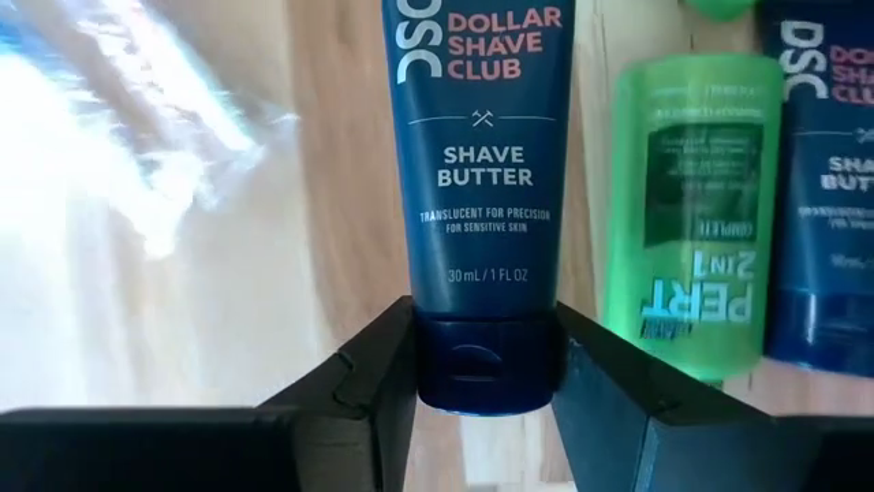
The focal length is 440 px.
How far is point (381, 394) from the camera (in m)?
0.065
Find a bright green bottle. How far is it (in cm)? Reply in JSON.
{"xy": [690, 260], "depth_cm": 10.4}
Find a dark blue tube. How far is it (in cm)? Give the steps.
Location: (477, 137)
Edges: (403, 208), (561, 208)
Size in the image = 561 - 403 = 158 px
Real size ≈ 3.1 cm
Distance from the camera = focal length · real size / size in the image = 440 · 3.1 / 158 = 8.6 cm
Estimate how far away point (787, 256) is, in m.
0.105
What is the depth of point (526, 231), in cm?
8.4
